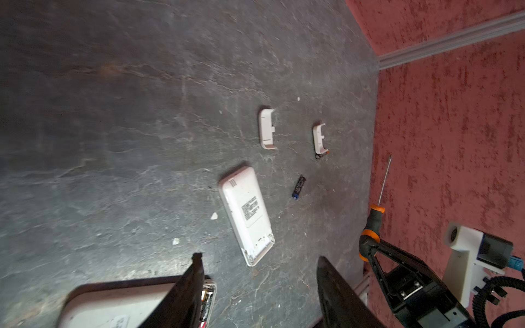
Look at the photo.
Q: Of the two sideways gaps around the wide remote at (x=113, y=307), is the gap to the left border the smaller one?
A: yes
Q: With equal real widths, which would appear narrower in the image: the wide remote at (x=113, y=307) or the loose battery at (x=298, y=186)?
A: the loose battery
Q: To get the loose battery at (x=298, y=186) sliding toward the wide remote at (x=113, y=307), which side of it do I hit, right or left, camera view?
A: right
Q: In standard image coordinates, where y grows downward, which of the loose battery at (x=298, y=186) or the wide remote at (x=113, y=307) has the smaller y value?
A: the loose battery
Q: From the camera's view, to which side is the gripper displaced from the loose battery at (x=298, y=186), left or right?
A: left
